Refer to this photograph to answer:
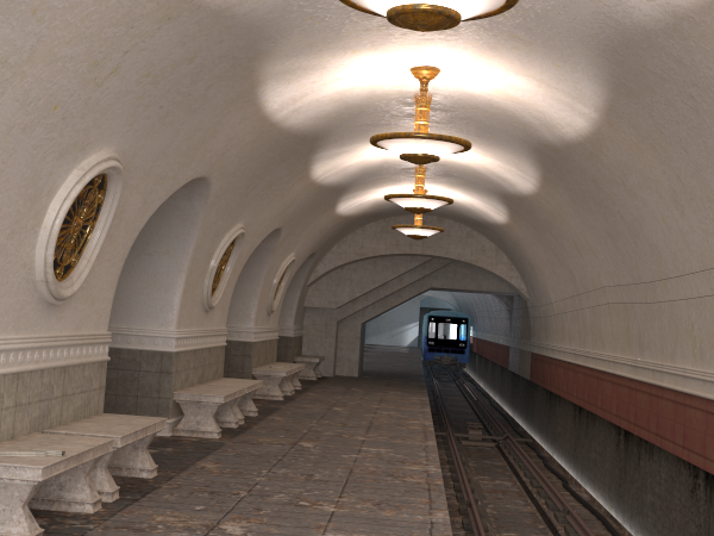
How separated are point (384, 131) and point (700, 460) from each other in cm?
585

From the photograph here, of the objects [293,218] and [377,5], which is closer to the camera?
[377,5]

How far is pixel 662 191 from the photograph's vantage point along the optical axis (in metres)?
9.97

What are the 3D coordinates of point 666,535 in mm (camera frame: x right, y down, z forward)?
(3425, 2950, 11764)

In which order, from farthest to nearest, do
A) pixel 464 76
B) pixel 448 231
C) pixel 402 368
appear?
1. pixel 402 368
2. pixel 448 231
3. pixel 464 76

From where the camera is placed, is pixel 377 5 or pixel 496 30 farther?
pixel 496 30

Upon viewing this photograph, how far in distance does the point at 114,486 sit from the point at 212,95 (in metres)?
3.30

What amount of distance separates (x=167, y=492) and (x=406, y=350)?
1782 inches

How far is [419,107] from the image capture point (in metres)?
10.4

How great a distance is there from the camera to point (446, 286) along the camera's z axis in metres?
27.1

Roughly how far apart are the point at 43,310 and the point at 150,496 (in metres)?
1.73

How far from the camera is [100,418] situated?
905 cm

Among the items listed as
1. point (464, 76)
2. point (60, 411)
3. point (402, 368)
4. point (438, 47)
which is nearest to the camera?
point (60, 411)

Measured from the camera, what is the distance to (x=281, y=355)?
2425 centimetres

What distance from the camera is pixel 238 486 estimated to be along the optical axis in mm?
9105

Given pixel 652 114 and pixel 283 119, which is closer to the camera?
pixel 652 114

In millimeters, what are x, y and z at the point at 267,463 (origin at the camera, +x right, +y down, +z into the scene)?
(-897, 1952, 10565)

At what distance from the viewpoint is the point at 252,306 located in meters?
18.3

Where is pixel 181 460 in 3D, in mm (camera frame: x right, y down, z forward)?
(-1727, 1889, 10409)

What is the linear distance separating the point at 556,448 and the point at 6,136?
1637cm

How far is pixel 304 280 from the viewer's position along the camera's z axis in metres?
24.1

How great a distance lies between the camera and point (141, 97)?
7723 mm

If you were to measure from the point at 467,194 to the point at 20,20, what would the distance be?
1440 centimetres
